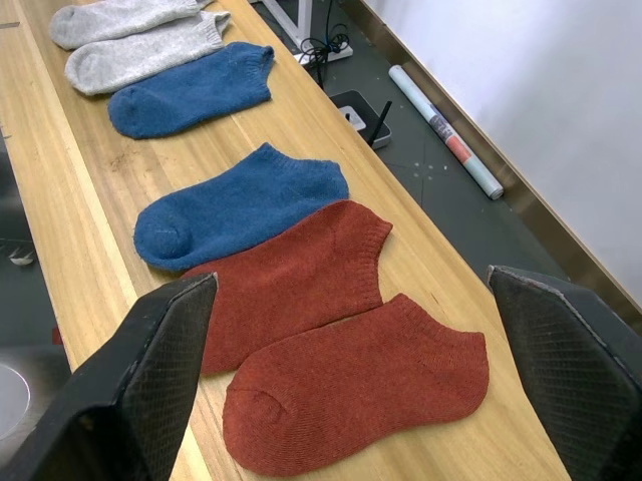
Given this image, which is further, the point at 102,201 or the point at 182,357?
the point at 102,201

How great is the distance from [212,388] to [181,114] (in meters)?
0.26

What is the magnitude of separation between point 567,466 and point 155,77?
0.45m

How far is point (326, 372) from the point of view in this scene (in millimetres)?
264

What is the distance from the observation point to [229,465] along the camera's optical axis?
237 mm

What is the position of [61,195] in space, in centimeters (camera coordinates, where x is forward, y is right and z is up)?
(33.1, -22.2, 3.7)

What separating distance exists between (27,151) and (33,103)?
0.06 m

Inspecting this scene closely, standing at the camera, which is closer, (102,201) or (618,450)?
(618,450)

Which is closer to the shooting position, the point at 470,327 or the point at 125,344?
the point at 125,344

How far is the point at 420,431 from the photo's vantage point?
0.27 meters

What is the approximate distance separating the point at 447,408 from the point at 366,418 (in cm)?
6.1

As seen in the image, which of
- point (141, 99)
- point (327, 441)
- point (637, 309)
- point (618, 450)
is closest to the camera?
point (618, 450)

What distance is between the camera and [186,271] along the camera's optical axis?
0.30 meters

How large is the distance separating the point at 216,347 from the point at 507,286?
217mm

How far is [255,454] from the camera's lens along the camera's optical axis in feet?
0.77

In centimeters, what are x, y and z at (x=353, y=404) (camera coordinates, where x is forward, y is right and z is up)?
(25.9, 2.1, -10.9)

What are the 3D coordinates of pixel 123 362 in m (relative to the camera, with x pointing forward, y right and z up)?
(0.061, -0.031, -0.019)

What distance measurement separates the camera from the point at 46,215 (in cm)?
32.0

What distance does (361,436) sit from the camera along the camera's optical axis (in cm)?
25.3

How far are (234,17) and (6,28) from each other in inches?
9.90

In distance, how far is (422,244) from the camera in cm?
35.2

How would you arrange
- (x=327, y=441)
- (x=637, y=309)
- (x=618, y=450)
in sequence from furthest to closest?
(x=637, y=309) > (x=327, y=441) > (x=618, y=450)

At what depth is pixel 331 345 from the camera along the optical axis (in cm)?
27.5
